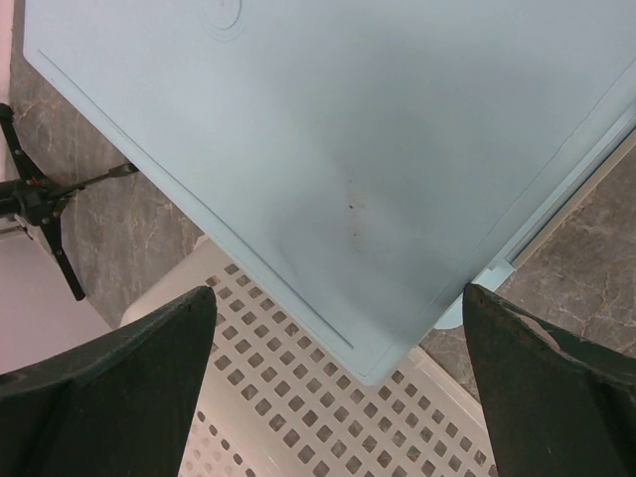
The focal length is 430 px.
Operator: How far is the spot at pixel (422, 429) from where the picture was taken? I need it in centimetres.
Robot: 23.5 cm
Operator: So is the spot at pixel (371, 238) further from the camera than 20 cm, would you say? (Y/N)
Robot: N
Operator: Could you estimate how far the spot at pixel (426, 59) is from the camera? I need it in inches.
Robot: 5.3 in
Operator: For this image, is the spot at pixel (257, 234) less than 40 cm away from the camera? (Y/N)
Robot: Y
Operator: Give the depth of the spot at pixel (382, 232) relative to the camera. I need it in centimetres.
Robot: 15.5 cm
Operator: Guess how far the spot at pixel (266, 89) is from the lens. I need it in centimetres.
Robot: 16.8 cm
